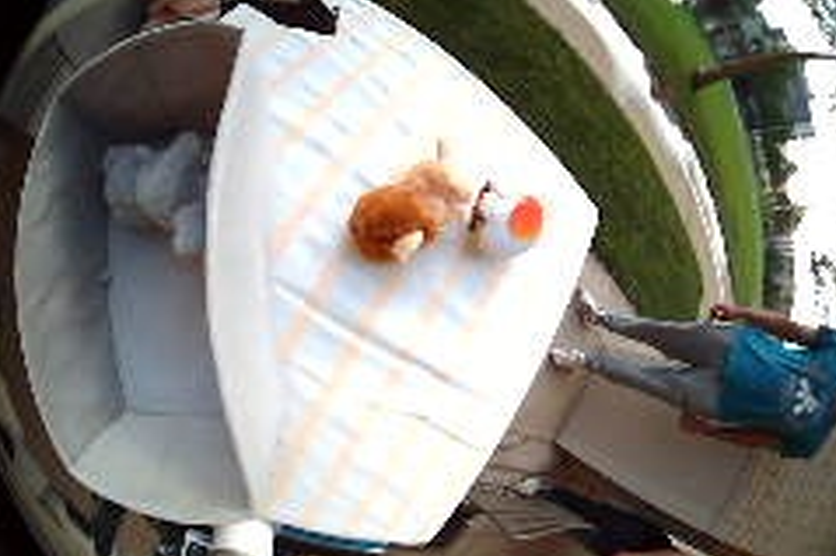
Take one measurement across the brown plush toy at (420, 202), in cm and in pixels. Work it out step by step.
True span ≈ 12.5 cm
Edge pixels: (359, 245), (460, 176)
Apparent span = √((460 − 359)² + (245 − 176)²) = 122 px
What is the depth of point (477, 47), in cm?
121.4
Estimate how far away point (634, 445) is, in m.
1.109
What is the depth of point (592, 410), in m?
1.480
